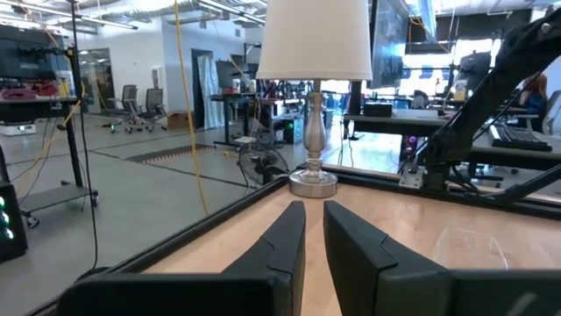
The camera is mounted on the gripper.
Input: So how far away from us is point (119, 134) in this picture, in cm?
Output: 542.6
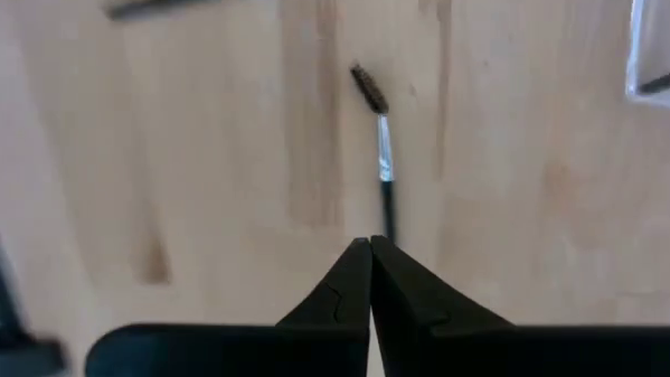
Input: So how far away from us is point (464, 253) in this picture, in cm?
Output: 18.8
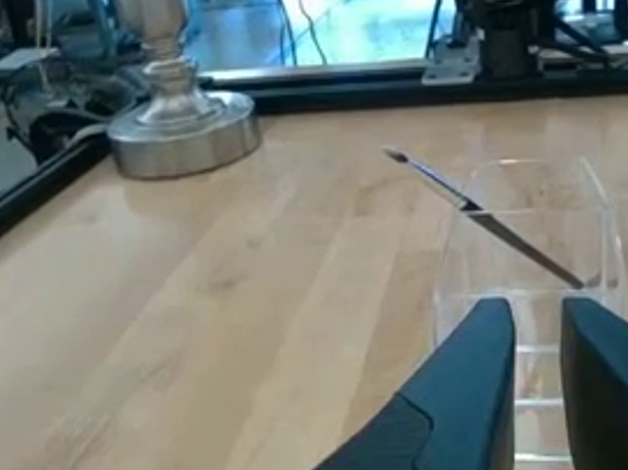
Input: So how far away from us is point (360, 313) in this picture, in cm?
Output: 41.7
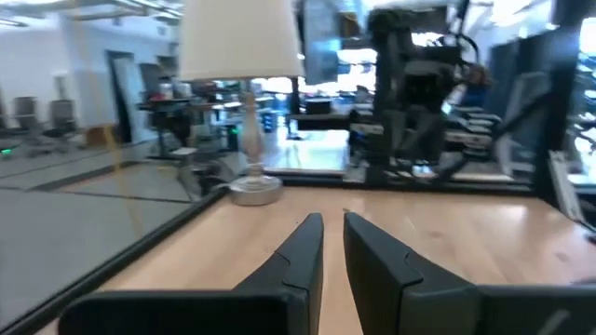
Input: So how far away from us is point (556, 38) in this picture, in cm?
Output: 58.1
